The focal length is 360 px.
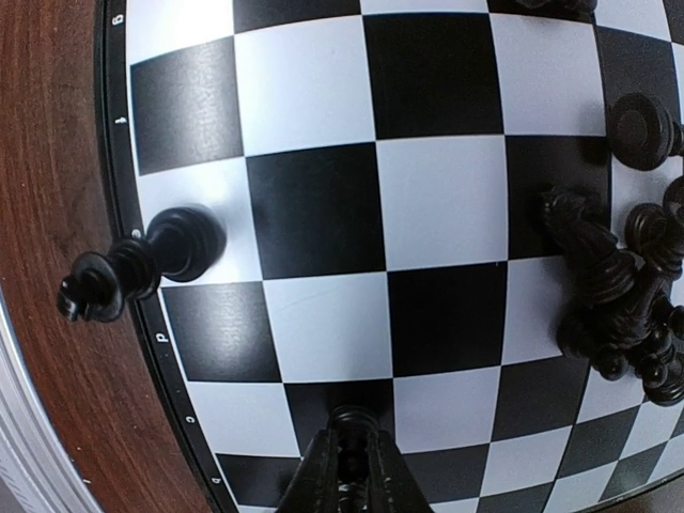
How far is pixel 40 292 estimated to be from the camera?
0.116 meters

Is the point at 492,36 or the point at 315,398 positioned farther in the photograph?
the point at 315,398

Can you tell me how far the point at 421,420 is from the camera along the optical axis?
0.101 metres

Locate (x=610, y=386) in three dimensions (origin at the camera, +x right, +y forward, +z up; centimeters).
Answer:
(9.0, 9.6, -4.5)

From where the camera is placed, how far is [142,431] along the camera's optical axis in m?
0.131

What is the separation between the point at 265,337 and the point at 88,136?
93 millimetres

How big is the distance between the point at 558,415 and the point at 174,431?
0.133 m

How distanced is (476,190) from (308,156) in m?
0.041

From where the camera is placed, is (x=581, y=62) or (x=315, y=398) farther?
(x=315, y=398)

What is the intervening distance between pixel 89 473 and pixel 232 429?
0.139 meters

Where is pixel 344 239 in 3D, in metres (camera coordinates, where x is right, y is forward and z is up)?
(-0.001, 0.087, 0.003)

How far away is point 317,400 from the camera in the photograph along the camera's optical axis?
0.100 metres

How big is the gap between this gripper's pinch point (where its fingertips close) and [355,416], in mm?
9

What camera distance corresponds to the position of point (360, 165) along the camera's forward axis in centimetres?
8.3

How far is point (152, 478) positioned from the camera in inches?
5.51

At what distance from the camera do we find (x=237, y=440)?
107 mm

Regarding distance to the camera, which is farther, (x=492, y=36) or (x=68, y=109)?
(x=68, y=109)

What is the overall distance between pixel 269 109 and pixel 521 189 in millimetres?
64

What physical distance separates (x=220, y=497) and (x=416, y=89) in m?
0.157

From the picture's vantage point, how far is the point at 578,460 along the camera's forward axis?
105 millimetres

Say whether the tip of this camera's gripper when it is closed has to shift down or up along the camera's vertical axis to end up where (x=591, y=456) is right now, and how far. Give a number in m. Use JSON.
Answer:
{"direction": "down", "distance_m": 0.026}

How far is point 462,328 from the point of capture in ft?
0.302

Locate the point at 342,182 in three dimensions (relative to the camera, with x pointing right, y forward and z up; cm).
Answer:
(-0.1, 8.4, 1.7)

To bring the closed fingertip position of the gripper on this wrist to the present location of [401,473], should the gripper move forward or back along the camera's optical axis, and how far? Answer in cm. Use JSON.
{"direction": "back", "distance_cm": 2.3}

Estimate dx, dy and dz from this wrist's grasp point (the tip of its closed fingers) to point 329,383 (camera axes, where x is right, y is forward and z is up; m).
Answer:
(-0.007, 0.006, 0.018)
